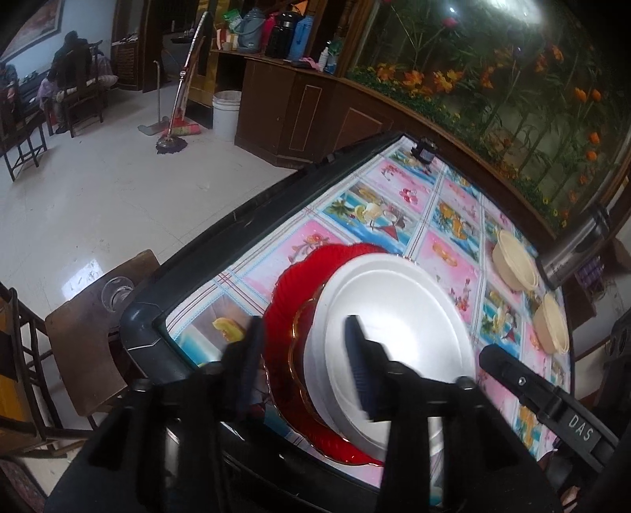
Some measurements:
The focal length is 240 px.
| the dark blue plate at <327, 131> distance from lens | Not in view |
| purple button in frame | No |
